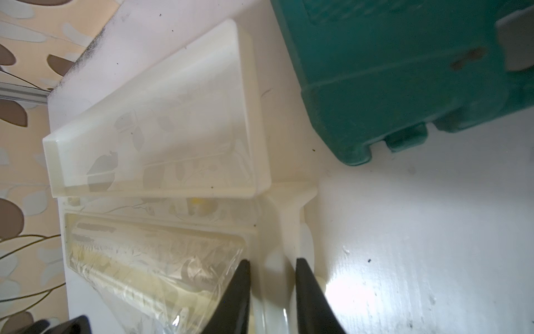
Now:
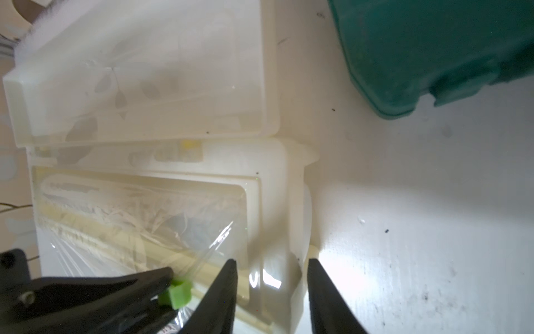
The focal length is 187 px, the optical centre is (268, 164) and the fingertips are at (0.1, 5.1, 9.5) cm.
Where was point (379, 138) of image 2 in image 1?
[355, 176]
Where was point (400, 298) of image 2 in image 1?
[388, 325]
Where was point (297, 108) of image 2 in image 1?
[284, 148]
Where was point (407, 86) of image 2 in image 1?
[353, 149]
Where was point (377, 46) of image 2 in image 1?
[328, 117]
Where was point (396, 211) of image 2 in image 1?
[375, 241]
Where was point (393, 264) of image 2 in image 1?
[378, 292]
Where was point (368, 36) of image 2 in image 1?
[320, 108]
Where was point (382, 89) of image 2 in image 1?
[336, 150]
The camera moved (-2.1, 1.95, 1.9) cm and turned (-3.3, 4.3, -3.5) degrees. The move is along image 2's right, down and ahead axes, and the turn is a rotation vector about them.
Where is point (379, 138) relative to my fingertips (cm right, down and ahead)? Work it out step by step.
In image 1: (355, 176)
Lens distortion: small
With the camera's turn undone = (355, 176) rotated by (3.3, -4.3, 3.5) degrees = (338, 170)
Parallax in x = 338 − 379 = -41 px
Pixels from centre = 338 − 268 = 70 px
Depth = (focal length × move right − pixels from centre × move ahead) / parallax = (187 × (-2.1) − 70 × 1.9) / (-41) = (-392.7 − 133) / (-41) = -525.7 / (-41) = 12.8 cm
Right of the camera = (x − centre x) × depth / focal length = (379 − 268) × 12.8 / 187 = 7.6 cm
Down from the camera = (y − centre y) × depth / focal length = (138 − 164) × 12.8 / 187 = -1.8 cm
Offset = (right, down, depth) − fingertips = (7.6, -1.8, 12.8) − (0.1, 5.1, 9.5) = (7.5, -6.9, 3.3) cm
Between the fingers? no
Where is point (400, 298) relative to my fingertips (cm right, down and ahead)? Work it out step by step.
In image 1: (388, 325)
Lens distortion: small
With the camera's turn undone = (388, 325) rotated by (3.3, -4.3, 3.5) degrees = (356, 307)
Parallax in x = 356 − 400 = -44 px
Pixels from centre = 356 − 268 = 88 px
Depth = (focal length × move right − pixels from centre × move ahead) / parallax = (187 × (-2.1) − 88 × 1.9) / (-44) = (-392.7 − 167.2) / (-44) = -559.9 / (-44) = 12.7 cm
Right of the camera ≈ 9.0 cm
Down from the camera ≈ 8.5 cm
Offset = (right, down, depth) − fingertips = (9.0, 8.5, 12.7) − (0.1, 5.1, 9.5) = (8.9, 3.4, 3.2) cm
Between the fingers? no
